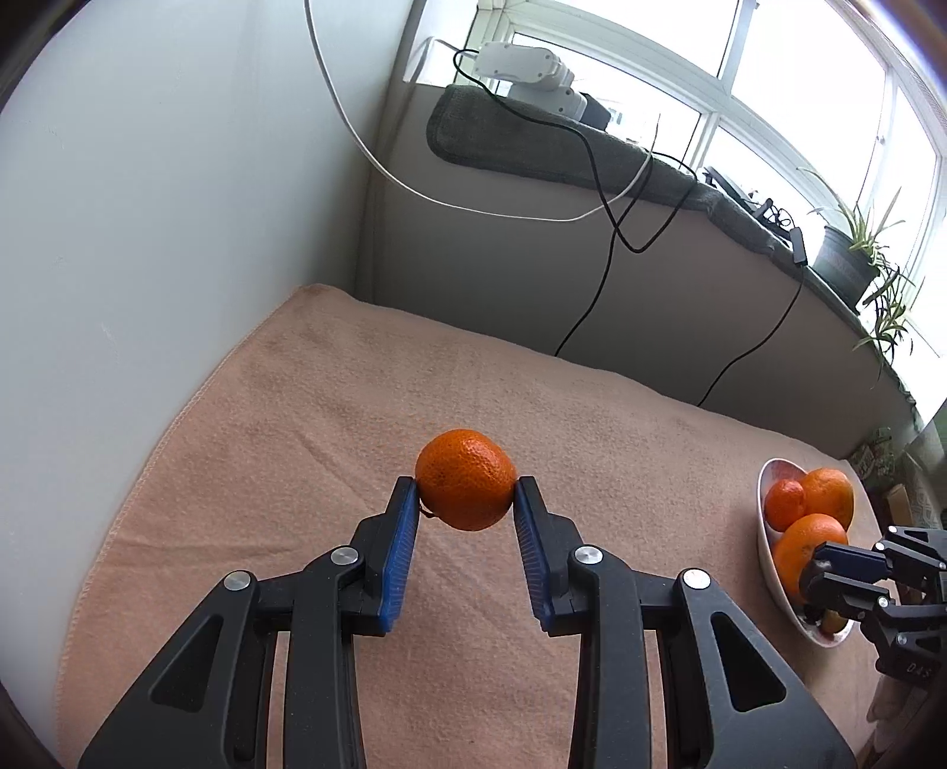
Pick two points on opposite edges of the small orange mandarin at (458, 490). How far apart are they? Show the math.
True size ≈ 3.2 cm
Endpoints: (441, 520), (489, 437)
Size in the image = √((489 - 441)² + (520 - 437)²) = 96 px
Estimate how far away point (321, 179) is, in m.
0.233
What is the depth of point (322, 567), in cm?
7.4
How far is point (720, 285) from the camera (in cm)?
34.9
